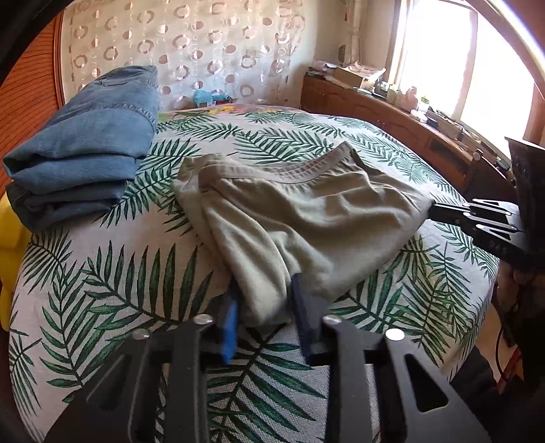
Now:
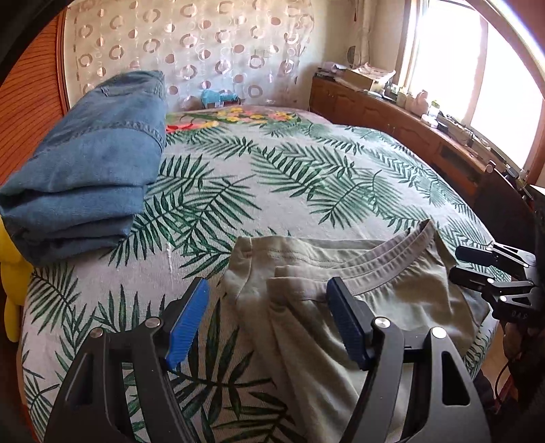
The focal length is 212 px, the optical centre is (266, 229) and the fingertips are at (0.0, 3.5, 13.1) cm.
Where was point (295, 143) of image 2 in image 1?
[277, 128]
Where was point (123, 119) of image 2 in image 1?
[121, 101]
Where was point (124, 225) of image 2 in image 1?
[117, 189]
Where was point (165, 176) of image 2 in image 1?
[156, 155]
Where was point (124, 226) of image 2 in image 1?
[116, 190]
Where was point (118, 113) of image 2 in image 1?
[116, 97]
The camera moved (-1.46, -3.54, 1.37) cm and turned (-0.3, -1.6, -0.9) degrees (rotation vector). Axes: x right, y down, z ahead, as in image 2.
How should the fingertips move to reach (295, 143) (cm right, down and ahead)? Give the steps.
Match in image 1: (277, 128)
Lens distortion: too large to triangulate
Estimated depth ≈ 30.6 cm
Right of the camera ≈ 4.4 cm
Down from the camera ≈ -13.3 cm
Offset = (right, down, depth) - fingertips = (4.4, -13.3, 30.6) - (0.0, 3.5, 13.1) = (4.4, -16.8, 17.5) cm
Would the fingertips close on that exact spot? no
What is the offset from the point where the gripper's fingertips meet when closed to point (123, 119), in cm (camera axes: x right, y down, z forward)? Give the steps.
Match in image 1: (121, 101)
Lens distortion: too large to triangulate
Estimated depth ≈ 14.2 cm
Right of the camera ≈ -13.2 cm
Down from the camera ≈ -10.2 cm
Offset = (right, down, depth) - fingertips = (-13.2, -10.2, 14.2) - (0.0, 3.5, 13.1) = (-13.2, -13.7, 1.1) cm
Would the fingertips close on that exact spot? no
